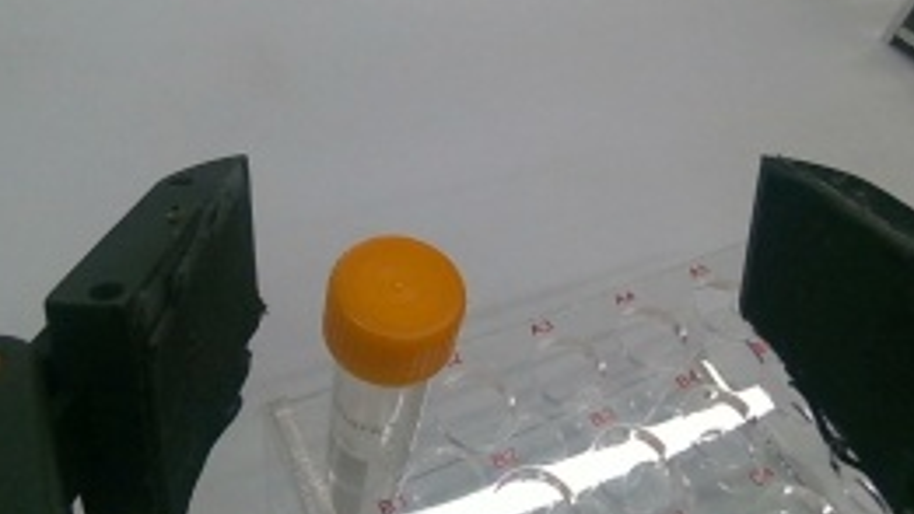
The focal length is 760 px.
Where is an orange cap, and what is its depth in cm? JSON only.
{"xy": [393, 291], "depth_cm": 11.2}
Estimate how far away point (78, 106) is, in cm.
30.6
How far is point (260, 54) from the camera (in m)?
0.346
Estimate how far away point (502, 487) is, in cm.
14.8
